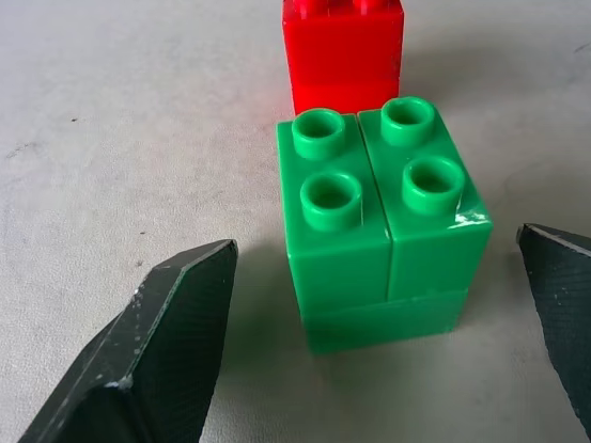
Query: What gripper opening do I need for the green cube @ (436, 212) (cm)?
Result: That'd be about 1.6 centimeters.
Query: Looking at this picture, how long is the green cube @ (436, 212) (cm)?
Result: It comes to about 3.8 centimeters.
Query: What's the range from the camera to the green cube @ (436, 212) (cm)?
Result: Depth: 6.9 centimeters.
